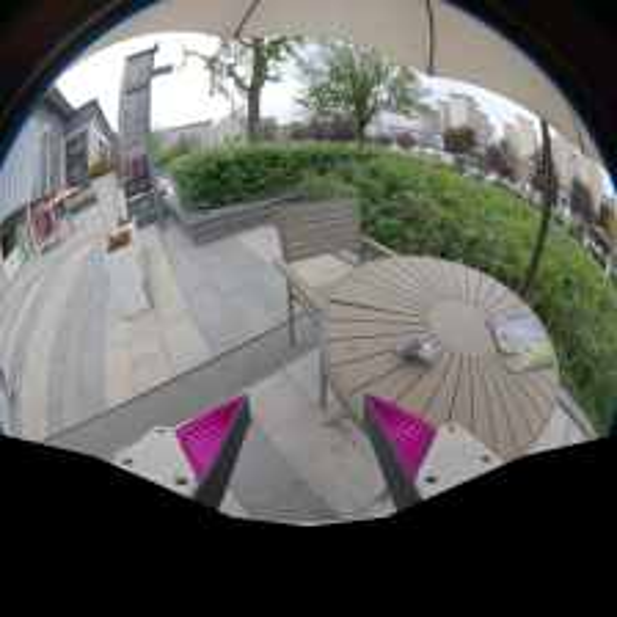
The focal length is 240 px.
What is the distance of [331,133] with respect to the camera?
517.3cm

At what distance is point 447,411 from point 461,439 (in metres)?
0.418

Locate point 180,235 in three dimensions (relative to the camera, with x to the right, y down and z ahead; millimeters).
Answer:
(-2081, -1170, 3387)

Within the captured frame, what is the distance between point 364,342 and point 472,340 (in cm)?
32.0

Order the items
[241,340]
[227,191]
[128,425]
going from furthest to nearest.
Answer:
[227,191], [241,340], [128,425]

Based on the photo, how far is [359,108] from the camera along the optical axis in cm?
446.6

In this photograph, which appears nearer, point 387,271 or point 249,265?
point 387,271

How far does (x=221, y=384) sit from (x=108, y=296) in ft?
6.750

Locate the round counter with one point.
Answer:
(414, 392)

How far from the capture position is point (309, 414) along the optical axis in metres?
1.287

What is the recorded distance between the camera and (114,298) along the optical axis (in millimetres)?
2070

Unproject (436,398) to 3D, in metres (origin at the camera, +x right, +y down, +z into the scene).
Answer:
(0.271, 0.191, 0.434)

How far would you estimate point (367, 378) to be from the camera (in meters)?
0.487

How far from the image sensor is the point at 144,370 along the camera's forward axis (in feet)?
4.631

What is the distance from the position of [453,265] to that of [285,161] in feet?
10.902

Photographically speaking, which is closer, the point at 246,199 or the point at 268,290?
the point at 268,290

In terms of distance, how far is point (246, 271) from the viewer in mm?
2446

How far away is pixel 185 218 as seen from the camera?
2.941 m

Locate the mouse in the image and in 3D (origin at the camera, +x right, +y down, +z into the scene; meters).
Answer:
(422, 351), at (0.260, 0.099, 0.503)
